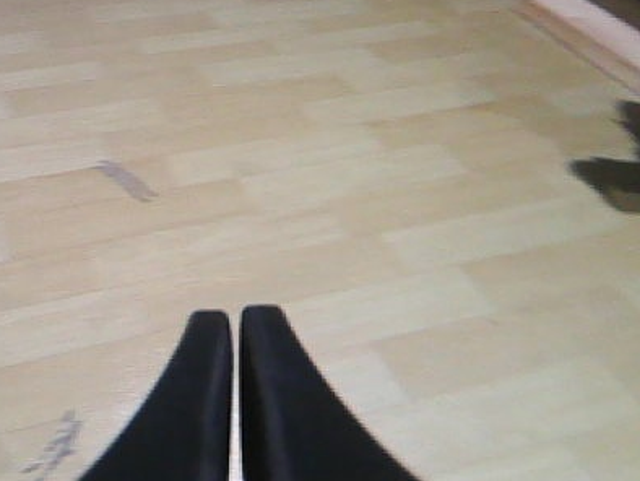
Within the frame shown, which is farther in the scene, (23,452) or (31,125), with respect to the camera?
(31,125)

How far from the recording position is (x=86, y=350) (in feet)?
4.239

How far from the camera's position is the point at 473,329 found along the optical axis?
1.439 metres

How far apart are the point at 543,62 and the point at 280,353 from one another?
228.2 centimetres

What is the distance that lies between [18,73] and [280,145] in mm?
708

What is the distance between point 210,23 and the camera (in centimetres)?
226.6

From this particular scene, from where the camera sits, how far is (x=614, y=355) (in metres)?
1.433

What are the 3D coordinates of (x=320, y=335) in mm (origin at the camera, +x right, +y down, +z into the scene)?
(0, 158, 1384)

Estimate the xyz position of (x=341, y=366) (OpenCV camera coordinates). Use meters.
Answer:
(0.033, 0.201, 1.338)

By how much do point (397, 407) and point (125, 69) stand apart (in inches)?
46.21

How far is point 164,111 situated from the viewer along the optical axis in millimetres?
1875

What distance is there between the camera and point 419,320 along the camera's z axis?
1439mm

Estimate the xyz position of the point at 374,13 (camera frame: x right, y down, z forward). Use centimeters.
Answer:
(16.5, -68.1, 241.1)

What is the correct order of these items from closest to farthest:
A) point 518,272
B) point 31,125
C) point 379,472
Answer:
point 379,472
point 518,272
point 31,125

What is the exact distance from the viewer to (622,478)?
49.06 inches

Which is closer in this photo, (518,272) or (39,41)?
(518,272)

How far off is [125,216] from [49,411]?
474mm

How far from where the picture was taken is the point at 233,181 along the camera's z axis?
5.551 feet

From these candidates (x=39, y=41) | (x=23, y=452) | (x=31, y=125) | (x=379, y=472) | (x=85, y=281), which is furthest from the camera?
(x=39, y=41)

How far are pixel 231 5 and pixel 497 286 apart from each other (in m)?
1.291

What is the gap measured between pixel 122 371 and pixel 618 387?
2.571 ft

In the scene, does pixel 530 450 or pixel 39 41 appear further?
pixel 39 41

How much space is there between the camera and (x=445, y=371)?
135.9 centimetres
